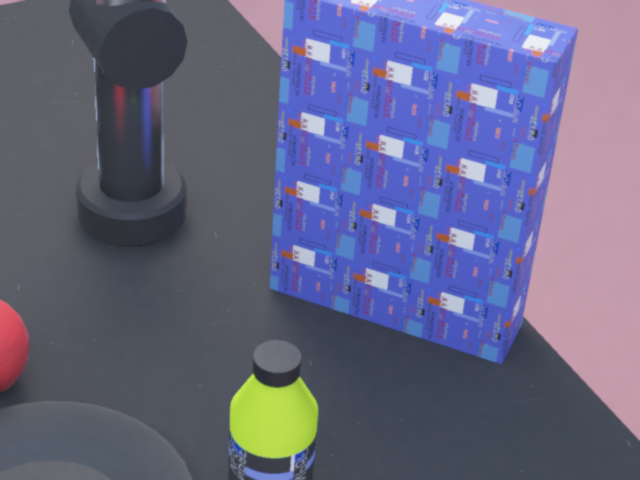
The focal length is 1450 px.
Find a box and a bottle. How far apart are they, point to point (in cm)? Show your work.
Box: at (416, 162), depth: about 106.6 cm
Bottle: at (273, 419), depth: about 91.3 cm
Difference across the image: about 19.7 cm
Depth difference = 106.6 - 91.3 = 15.3 cm
Distance = sqrt(difference across the image^2 + depth difference^2) = sqrt(19.7^2 + 15.3^2) = 24.9 cm
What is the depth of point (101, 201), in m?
1.221
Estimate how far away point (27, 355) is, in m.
1.070
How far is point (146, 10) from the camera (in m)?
1.103
